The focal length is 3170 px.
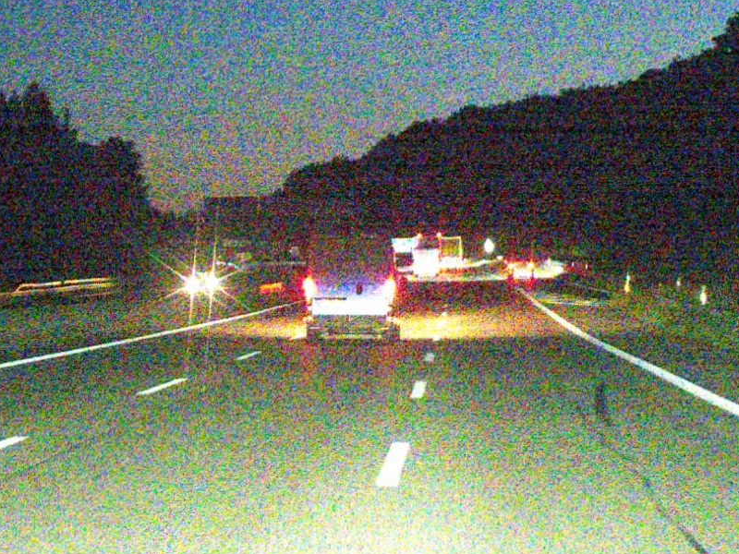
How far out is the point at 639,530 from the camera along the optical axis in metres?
19.7

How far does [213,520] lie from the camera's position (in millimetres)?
20122

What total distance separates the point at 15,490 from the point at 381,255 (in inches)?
1831

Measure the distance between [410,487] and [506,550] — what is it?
5.45 metres

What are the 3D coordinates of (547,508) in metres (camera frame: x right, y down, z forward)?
(1.22, 1.57, 21.61)

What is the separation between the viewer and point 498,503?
72.7ft

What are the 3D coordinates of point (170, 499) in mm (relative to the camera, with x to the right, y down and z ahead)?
(-1383, 1540, 22012)

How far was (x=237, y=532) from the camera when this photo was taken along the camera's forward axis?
19.2m

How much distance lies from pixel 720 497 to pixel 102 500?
4.46 metres

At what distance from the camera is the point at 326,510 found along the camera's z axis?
837 inches

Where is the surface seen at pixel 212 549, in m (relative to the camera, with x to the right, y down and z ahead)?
(-0.90, 1.56, 18.18)

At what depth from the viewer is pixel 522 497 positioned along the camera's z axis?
2267 cm

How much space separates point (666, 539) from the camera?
1922 cm

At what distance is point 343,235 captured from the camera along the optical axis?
6940 centimetres

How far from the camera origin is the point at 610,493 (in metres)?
23.2
